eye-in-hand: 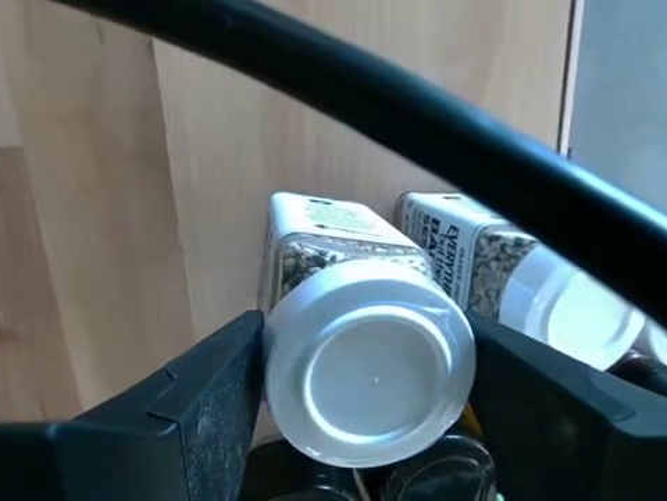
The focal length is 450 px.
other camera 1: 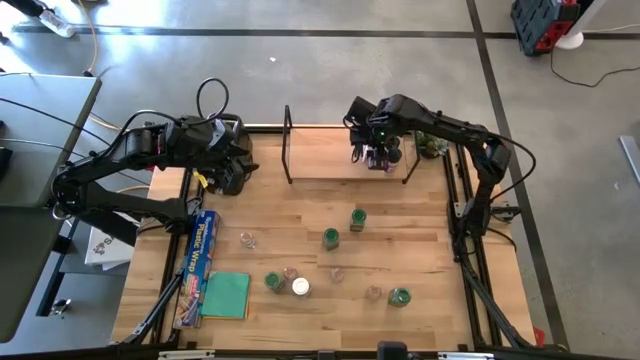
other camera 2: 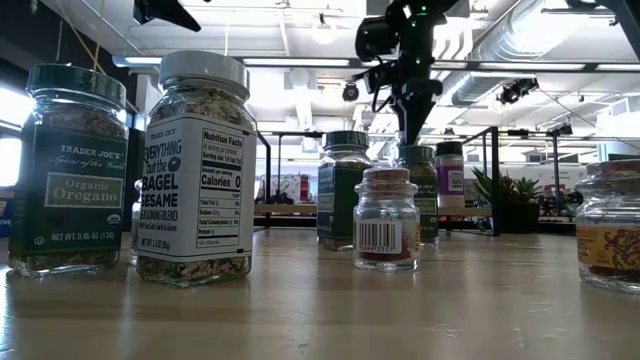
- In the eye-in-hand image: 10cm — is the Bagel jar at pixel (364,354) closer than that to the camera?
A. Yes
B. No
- A. Yes
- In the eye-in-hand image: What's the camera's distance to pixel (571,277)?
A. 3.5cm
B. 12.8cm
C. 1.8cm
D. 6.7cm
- B. 12.8cm
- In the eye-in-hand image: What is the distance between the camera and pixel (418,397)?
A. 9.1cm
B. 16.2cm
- A. 9.1cm
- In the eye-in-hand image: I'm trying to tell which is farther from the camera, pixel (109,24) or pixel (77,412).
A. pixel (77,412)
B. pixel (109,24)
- A. pixel (77,412)
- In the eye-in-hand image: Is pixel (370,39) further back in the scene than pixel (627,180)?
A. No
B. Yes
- A. No
